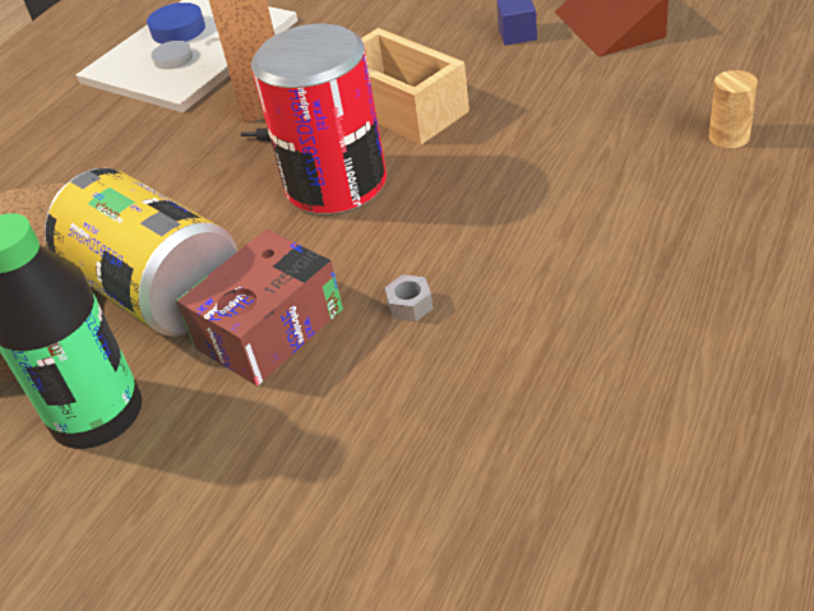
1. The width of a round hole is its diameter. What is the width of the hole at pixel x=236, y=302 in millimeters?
24
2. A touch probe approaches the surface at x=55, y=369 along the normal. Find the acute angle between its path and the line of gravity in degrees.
90
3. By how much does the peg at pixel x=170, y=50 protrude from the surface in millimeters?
8
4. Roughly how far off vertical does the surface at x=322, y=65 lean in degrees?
89
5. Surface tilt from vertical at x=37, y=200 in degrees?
90
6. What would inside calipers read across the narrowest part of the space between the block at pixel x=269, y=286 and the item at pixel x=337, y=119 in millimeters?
61
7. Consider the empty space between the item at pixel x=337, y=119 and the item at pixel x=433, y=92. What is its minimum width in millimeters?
35
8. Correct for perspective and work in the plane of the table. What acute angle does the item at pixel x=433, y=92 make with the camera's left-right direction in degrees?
45
